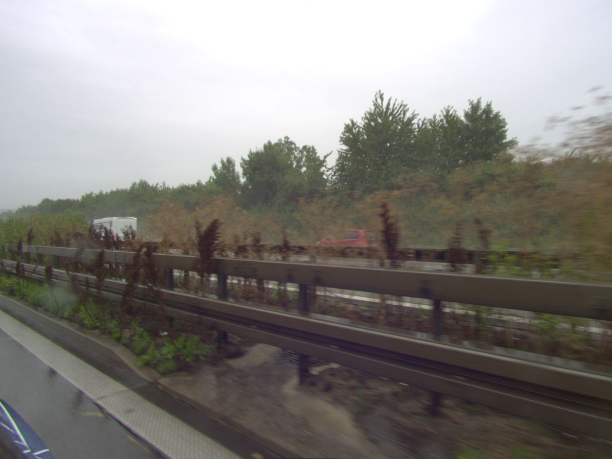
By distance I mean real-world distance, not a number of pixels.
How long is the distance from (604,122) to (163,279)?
10.5 metres

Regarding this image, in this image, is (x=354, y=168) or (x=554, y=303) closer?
(x=554, y=303)

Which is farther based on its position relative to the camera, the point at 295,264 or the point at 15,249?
the point at 15,249

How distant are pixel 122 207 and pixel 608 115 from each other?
82.0 meters

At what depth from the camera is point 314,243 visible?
563 cm

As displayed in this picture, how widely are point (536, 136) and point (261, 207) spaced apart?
40397mm

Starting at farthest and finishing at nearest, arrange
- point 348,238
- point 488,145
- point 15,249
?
point 488,145 → point 15,249 → point 348,238

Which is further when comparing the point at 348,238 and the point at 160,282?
the point at 160,282

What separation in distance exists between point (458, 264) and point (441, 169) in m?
31.0

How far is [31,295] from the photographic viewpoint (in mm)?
8970

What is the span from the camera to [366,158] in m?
34.6

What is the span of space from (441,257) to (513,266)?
0.77 m

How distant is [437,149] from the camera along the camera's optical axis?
105ft

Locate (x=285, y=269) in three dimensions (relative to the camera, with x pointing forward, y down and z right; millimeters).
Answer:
(6085, 619, -320)

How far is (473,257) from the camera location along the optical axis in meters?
4.03

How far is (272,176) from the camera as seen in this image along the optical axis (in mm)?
43452

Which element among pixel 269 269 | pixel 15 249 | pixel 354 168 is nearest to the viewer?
pixel 269 269

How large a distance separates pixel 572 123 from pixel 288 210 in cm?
3664

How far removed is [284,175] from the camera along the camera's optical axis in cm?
4450

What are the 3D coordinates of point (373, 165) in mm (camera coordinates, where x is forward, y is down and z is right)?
(34752, -5672, 6194)

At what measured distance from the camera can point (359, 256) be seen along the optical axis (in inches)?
199

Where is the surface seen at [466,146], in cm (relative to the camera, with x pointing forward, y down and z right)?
(3599, -770, 1526)

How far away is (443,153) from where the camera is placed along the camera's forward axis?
32.7 metres
